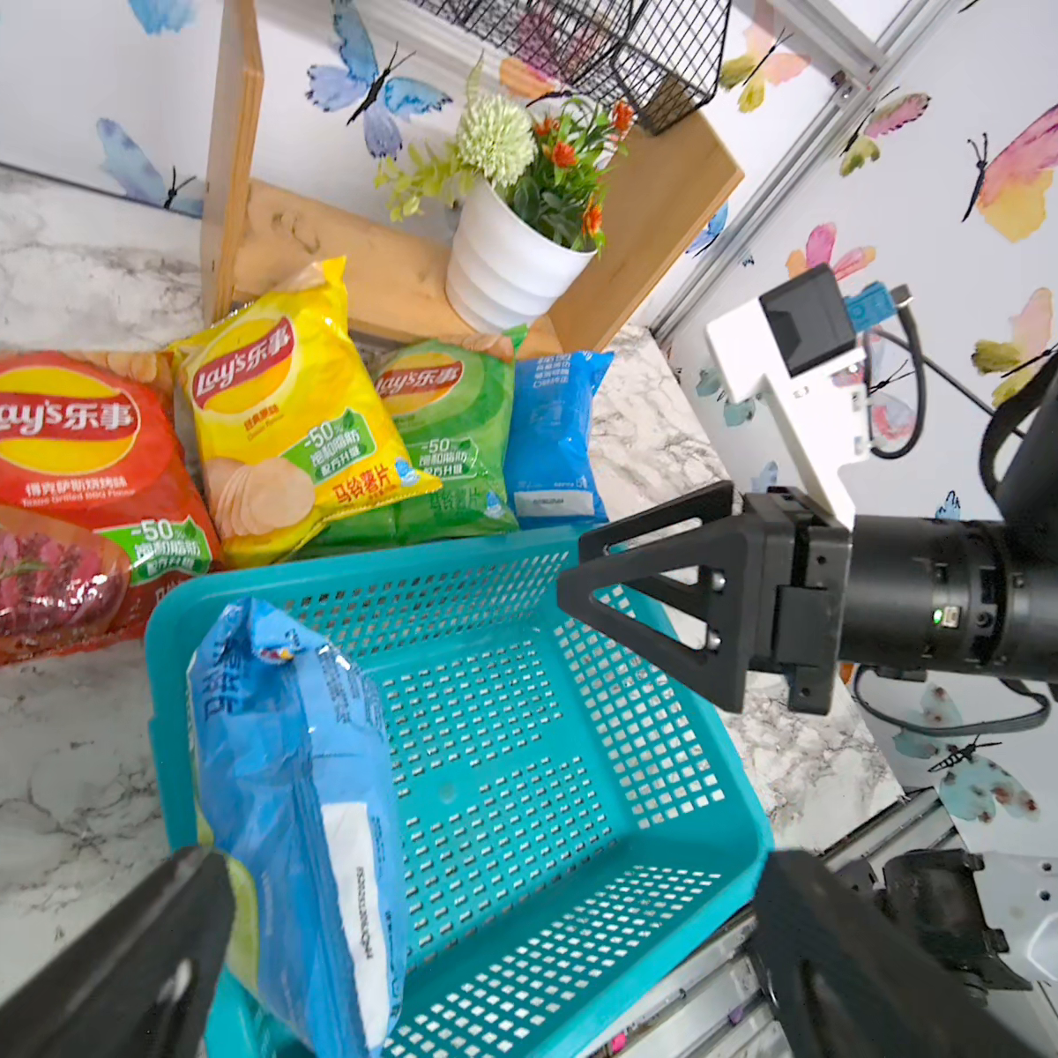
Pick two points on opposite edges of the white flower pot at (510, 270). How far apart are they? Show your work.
Physical span: about 10.4 cm
Edge pixels: (454, 239), (553, 302)
Span in pixels = sqrt((553 - 454)^2 + (302 - 239)^2) = 117 px
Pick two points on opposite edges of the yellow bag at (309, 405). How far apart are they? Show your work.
Physical span: about 12.3 cm
Edge pixels: (201, 452), (370, 380)
Span in pixels = sqrt((370 - 201)^2 + (452 - 380)^2) = 184 px
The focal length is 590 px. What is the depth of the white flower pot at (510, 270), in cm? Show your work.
Distance = focal length * physical span / span in pixels = 590 * 10.4 / 117 = 52.4 cm
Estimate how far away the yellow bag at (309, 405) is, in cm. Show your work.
Distance = focal length * physical span / span in pixels = 590 * 12.3 / 184 = 39.4 cm
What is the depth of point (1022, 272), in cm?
65.2
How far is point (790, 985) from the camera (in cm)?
8.6
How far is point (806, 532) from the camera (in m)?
0.191
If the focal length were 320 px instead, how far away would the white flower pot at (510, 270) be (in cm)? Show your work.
Distance = focal length * physical span / span in pixels = 320 * 10.4 / 117 = 28.4 cm
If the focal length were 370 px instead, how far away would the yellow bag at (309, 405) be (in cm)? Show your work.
Distance = focal length * physical span / span in pixels = 370 * 12.3 / 184 = 24.7 cm
